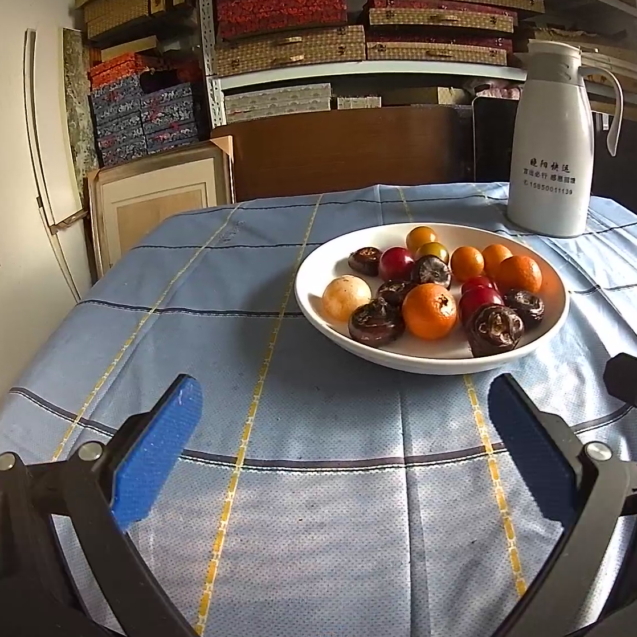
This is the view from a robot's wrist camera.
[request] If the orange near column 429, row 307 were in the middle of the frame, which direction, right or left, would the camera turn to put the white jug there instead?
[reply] right
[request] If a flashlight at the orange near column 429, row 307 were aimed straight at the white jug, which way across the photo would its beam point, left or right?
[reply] right
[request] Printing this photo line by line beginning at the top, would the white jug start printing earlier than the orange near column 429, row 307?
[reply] yes
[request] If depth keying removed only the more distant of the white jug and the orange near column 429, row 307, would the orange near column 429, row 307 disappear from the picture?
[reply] no
